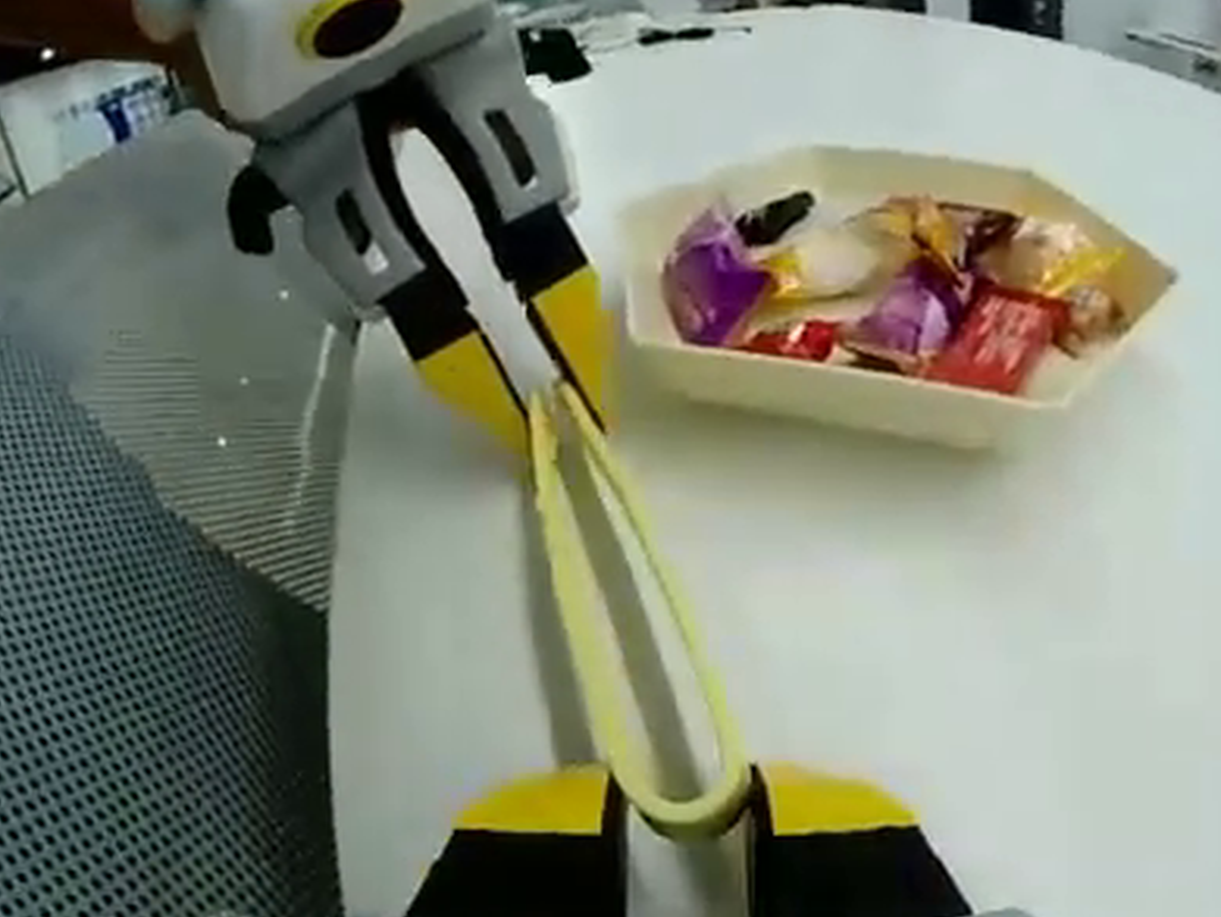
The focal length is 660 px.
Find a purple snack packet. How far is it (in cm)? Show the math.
Pixel: (712, 286)
Edges: (675, 318), (746, 247)
Size in pixels = sqrt((746 - 675)^2 + (318 - 247)^2) = 100 px
True size ≈ 3.5 cm
Depth = focal length * true size / size in pixels = 660 * 3.5 / 100 = 23.1 cm
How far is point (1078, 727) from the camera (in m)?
0.117
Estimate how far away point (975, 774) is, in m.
0.115
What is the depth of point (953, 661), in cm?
13.5
